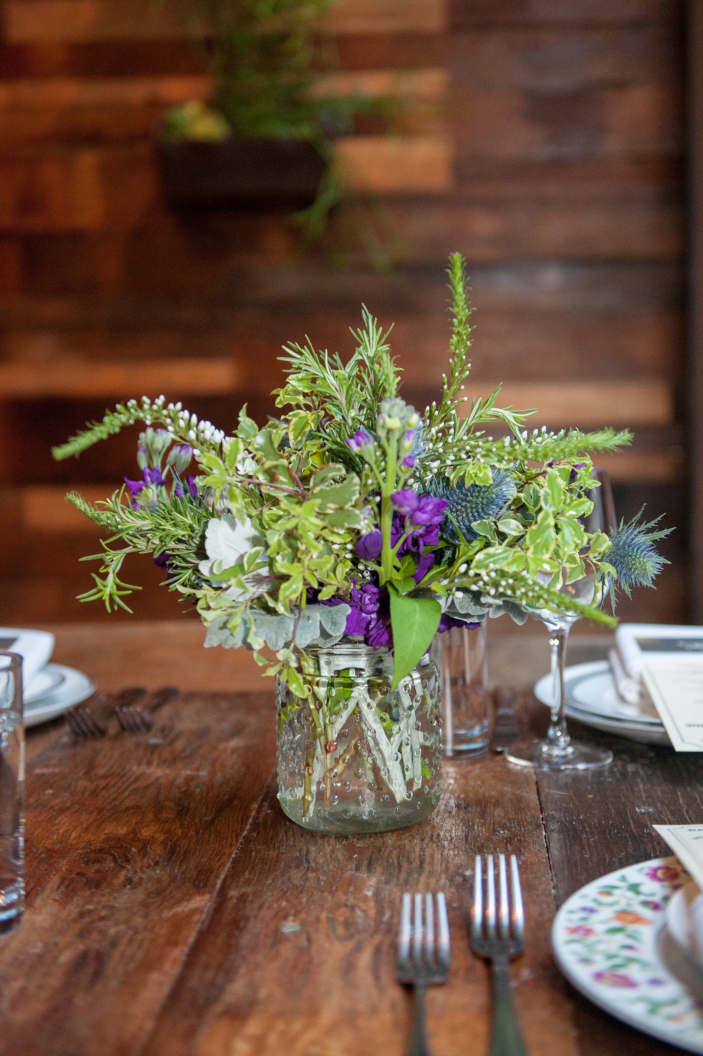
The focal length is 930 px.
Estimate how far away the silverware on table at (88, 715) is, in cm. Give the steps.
Edge pixels: (65, 715), (106, 715)
True size ≈ 4.3 cm
Size in the image = 106 - 65 = 41 px
Distance = focal length * true size / size in the image = 930 * 4.3 / 41 = 97.5 cm
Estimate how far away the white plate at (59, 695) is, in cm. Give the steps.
Edge pixels: (23, 723), (90, 678)
True size ≈ 9.0 cm
Size in the image = sqrt((90 - 23)^2 + (723 - 678)^2) = 81 px
Distance = focal length * true size / size in the image = 930 * 9.0 / 81 = 103.3 cm
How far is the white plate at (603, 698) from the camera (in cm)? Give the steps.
Edge pixels: (534, 686), (670, 740)
True size ≈ 15.0 cm
Size in the image = sqrt((670 - 534)^2 + (740 - 686)^2) = 146 px
Distance = focal length * true size / size in the image = 930 * 15.0 / 146 = 95.5 cm
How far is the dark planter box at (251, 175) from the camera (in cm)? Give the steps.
Edge pixels: (161, 172), (323, 172)
True size ≈ 36.9 cm
Size in the image = 323 - 161 = 162 px
Distance = focal length * true size / size in the image = 930 * 36.9 / 162 = 211.8 cm
